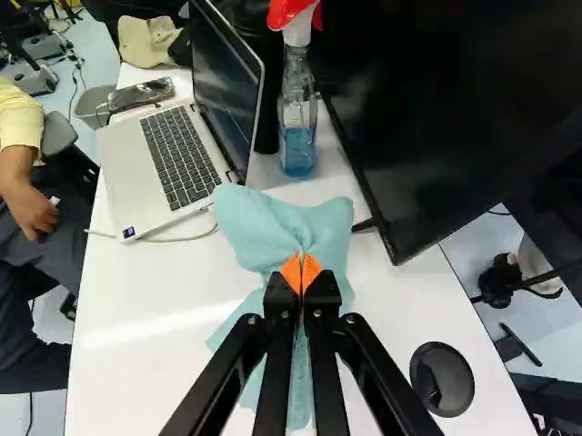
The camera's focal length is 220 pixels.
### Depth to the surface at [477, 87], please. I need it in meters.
0.151 meters

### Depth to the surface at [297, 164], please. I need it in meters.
0.413 meters

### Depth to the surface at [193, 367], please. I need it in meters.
0.297 meters

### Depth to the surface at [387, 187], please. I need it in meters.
0.294 meters

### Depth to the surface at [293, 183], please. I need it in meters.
0.439 meters

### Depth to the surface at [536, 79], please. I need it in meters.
0.116 meters

